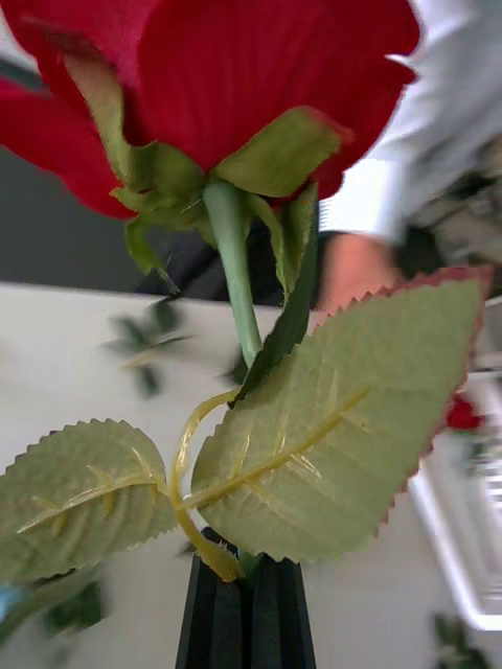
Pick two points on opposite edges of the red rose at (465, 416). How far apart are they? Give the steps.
Real span ≈ 5.6 cm
Edge pixels: (461, 430), (470, 403)
Span in pixels = sqrt((470 - 461)^2 + (430 - 403)^2) = 28 px
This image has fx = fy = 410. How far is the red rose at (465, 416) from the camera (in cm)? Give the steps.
Depth = focal length * real span / span in pixels = 410 * 5.6 / 28 = 82.0 cm
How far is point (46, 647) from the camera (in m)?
0.335
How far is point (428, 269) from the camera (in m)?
2.995
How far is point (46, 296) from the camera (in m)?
0.477
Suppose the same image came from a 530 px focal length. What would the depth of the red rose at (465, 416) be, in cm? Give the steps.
Depth = focal length * real span / span in pixels = 530 * 5.6 / 28 = 106.0 cm
